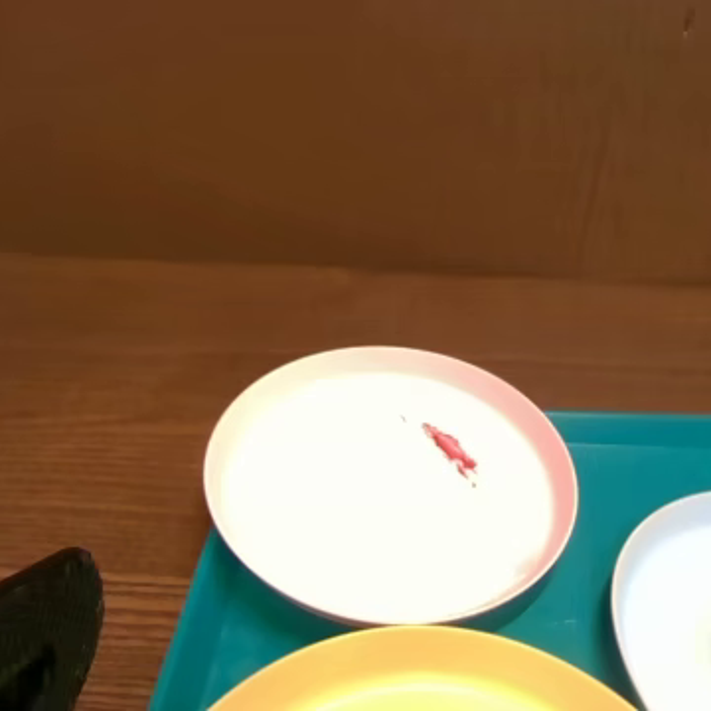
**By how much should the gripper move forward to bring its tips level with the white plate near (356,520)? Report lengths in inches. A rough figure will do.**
7

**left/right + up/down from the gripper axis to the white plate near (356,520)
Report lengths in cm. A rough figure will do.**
left by 3, down by 14

